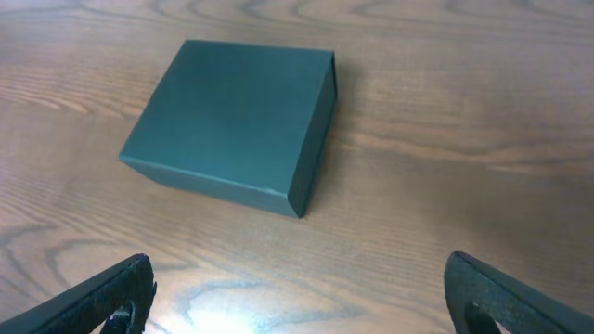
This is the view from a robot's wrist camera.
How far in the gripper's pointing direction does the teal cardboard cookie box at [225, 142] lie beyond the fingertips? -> 0.219 m
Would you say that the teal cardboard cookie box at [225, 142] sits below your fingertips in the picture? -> no
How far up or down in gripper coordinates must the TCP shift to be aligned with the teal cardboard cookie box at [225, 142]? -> 0.035 m down
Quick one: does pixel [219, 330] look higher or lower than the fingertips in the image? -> lower
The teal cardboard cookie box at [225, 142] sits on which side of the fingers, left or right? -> left
